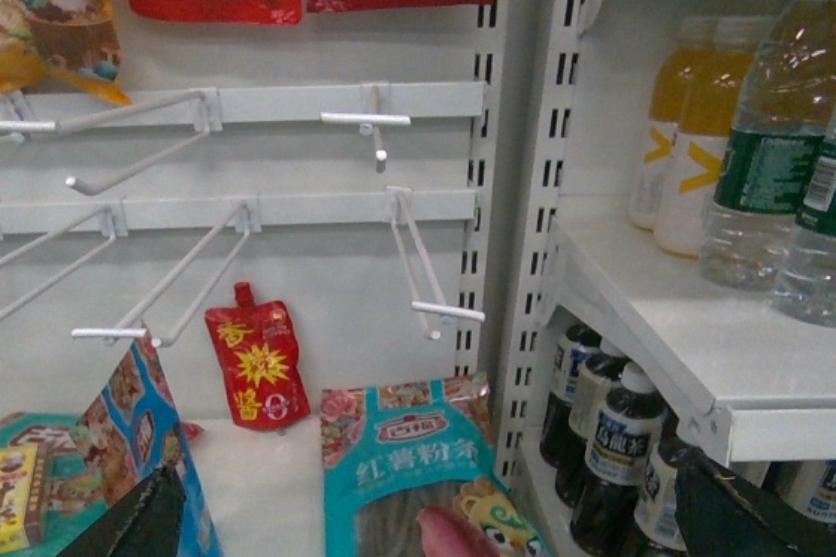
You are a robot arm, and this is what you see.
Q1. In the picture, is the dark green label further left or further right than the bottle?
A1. Right.

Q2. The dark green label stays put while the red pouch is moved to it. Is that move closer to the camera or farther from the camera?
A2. Closer.

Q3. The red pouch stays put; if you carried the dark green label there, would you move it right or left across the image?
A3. Left.

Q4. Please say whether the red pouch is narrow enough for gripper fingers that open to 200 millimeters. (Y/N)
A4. Y.

